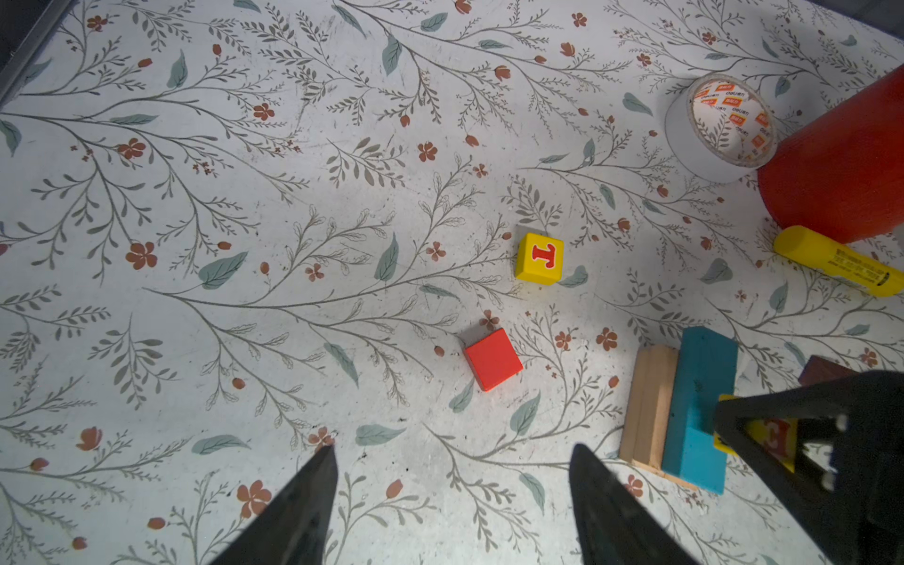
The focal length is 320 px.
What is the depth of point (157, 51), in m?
0.24
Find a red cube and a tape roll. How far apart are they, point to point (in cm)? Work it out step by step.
Red cube: pixel (491, 356), depth ≈ 21.4 cm
Tape roll: pixel (720, 130), depth ≈ 31.1 cm
Gap across the image ≈ 30.1 cm
Depth gap = 31.1 − 21.4 = 9.7 cm
Straight-line distance = √(gap across the image² + depth gap²) = √(30.1² + 9.7²) = 31.6 cm
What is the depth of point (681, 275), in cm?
26.7
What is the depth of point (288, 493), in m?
0.07
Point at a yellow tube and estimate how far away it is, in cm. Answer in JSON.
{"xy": [805, 246], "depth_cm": 26.5}
